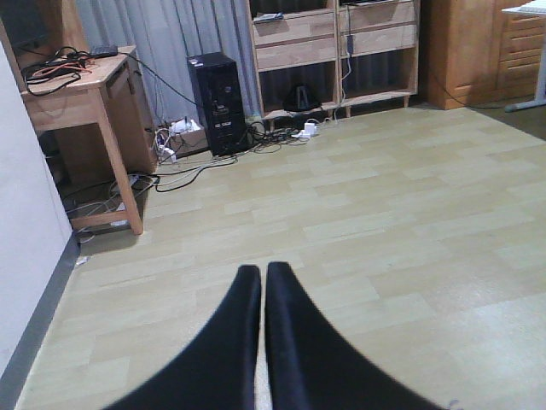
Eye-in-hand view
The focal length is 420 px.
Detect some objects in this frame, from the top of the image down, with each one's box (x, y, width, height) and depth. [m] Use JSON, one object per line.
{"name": "blue-gray curtain", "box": [77, 0, 182, 124], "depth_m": 3.103}
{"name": "black monitor", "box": [0, 0, 48, 54], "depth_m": 1.927}
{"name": "wooden drawer cabinet", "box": [420, 0, 124, 109], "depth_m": 2.950}
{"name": "white table", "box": [502, 7, 44, 105], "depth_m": 2.884}
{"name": "black computer tower", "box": [188, 52, 64, 103], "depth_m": 2.583}
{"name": "wooden desk", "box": [21, 55, 122, 180], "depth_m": 1.746}
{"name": "white power adapter", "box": [304, 122, 13, 15], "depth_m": 2.943}
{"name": "white power adapter", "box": [158, 145, 19, 19], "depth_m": 2.835}

